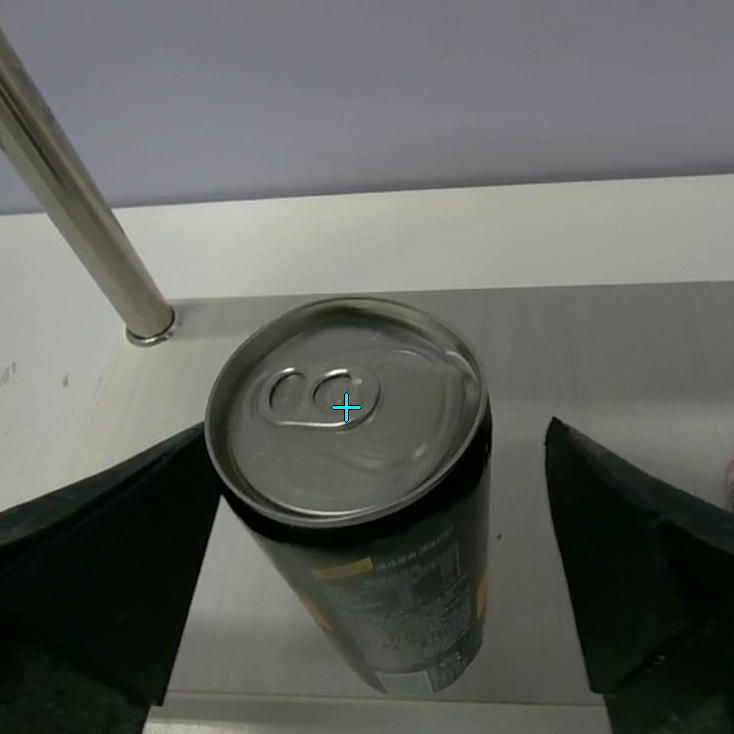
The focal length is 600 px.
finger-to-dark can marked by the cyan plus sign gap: 3.6 cm.
